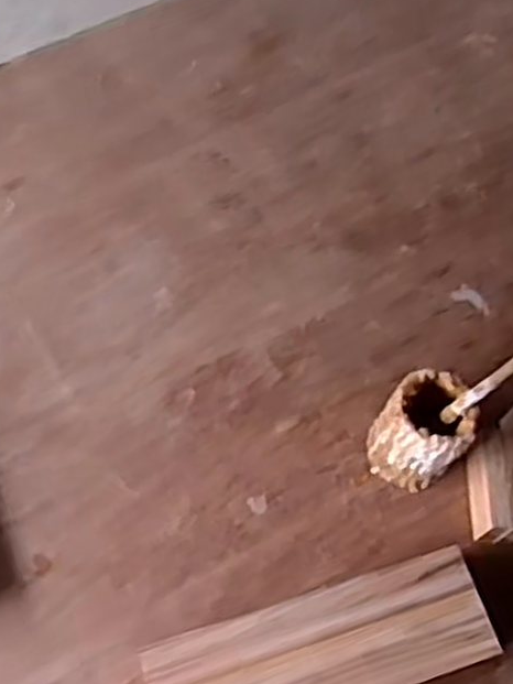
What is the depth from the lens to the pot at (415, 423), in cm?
67.5
